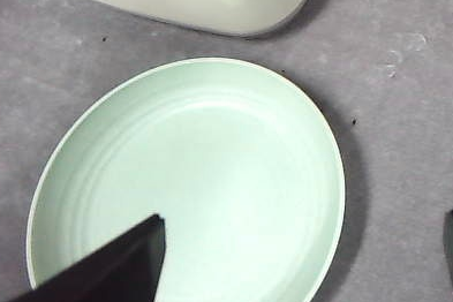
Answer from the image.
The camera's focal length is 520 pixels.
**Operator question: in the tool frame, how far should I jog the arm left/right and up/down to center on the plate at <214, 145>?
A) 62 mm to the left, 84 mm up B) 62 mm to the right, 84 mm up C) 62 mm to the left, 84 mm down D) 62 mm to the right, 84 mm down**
C

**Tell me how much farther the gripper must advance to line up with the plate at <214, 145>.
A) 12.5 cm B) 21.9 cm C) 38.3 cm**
B

